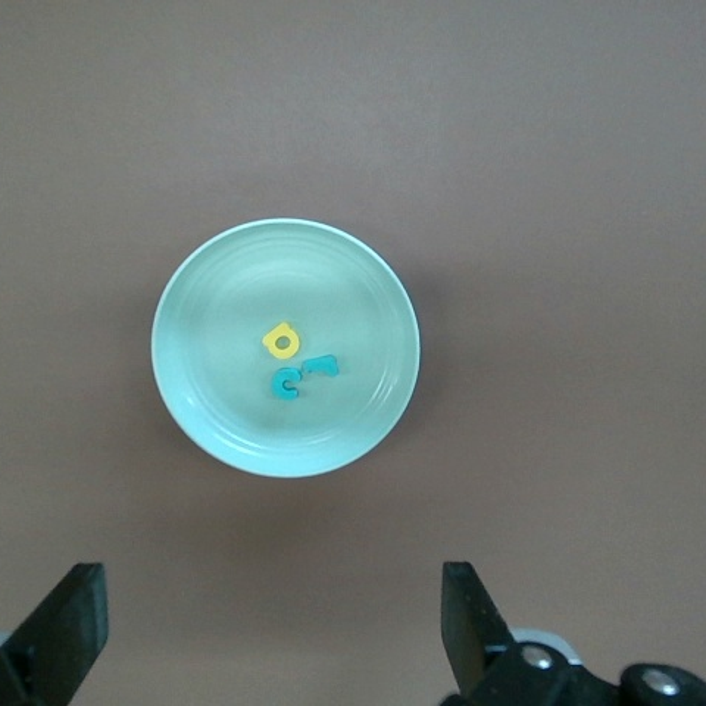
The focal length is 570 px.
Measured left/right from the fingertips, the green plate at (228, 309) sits 2.1 inches left.
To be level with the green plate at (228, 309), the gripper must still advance 10.7 inches.
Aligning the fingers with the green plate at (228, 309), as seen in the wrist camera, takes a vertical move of 3.0 inches up.
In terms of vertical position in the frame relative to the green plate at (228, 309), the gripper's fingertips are further down.
